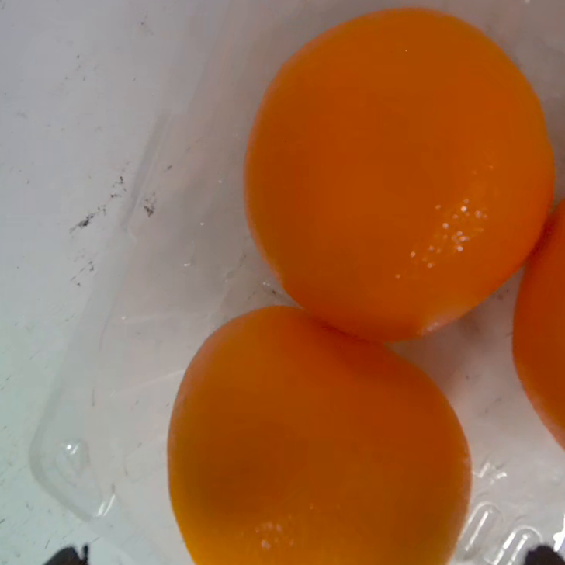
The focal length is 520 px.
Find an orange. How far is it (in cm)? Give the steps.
Location: (399, 151)
Edge pixels: (263, 256), (530, 87)
Apparent span = sqrt((530 - 263)^2 + (256 - 87)^2) = 316 px
Real span ≈ 6.9 cm
Depth = focal length * real span / apparent span = 520 * 6.9 / 316 = 11.4 cm
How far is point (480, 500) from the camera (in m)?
0.162
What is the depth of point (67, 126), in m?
0.204
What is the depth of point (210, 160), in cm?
18.6
